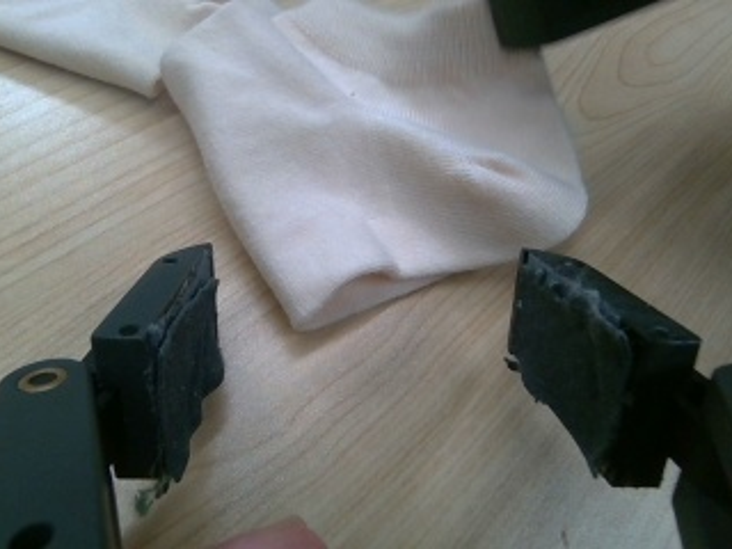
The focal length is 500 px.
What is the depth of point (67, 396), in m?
0.061
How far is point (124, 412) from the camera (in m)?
0.066
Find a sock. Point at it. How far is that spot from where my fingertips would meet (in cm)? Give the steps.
Where the fingertips would meet: pixel (358, 307), depth ≈ 11.4 cm
Sock: pixel (385, 142), depth ≈ 11.8 cm
Forward = object depth − fingertip depth = 11.8 − 11.4 = 0.4 cm
Right of the fingertips ≈ 0.7 cm
Down from the fingertips ≈ -3.9 cm
Distance = √(forward² + right² + down²) = √(0.4² + 0.7² + (-3.9)²) = 4.0 cm
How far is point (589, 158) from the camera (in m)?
0.155
